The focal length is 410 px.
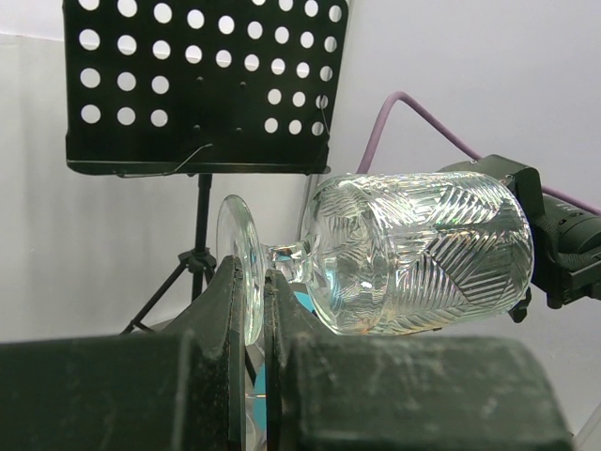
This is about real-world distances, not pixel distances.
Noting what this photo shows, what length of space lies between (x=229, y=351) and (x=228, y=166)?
0.549 metres

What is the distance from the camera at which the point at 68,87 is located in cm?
46.5

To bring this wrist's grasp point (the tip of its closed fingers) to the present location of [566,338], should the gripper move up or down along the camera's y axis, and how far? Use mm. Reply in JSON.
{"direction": "down", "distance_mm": 195}

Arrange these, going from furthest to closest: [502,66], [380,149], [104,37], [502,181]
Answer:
1. [380,149]
2. [502,66]
3. [104,37]
4. [502,181]

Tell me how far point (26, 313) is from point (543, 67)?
3.425 ft

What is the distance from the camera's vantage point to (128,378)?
31 millimetres

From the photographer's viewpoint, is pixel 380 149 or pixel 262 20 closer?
pixel 262 20

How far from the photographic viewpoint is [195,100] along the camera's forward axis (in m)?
0.551

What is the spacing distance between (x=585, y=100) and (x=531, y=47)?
0.435 ft

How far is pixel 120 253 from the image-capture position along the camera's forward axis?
81.0 cm

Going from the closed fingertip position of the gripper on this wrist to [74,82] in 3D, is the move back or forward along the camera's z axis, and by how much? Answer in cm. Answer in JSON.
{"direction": "forward", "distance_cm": 31.8}

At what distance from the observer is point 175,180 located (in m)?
0.845

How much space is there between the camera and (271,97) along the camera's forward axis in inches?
24.02

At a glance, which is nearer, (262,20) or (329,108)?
(262,20)

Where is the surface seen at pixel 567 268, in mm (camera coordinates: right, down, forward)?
(184, 29, 293)

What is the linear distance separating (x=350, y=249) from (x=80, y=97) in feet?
1.541

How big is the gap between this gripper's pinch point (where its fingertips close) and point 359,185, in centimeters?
5.0

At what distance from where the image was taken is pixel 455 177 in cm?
16.2

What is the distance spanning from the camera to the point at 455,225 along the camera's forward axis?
0.146 m

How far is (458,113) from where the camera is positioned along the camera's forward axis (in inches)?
34.27

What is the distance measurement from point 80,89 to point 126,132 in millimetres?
73

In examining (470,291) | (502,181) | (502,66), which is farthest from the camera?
(502,66)

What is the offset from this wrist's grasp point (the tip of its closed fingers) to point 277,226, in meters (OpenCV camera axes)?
(-0.051, -0.015, 0.987)

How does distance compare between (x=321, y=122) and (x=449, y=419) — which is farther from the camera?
(x=321, y=122)

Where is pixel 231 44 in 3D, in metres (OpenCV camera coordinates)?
(-0.096, -0.250, 0.553)

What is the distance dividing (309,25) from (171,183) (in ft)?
1.395

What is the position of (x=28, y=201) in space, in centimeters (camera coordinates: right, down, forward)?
(-46.1, -4.1, 64.9)
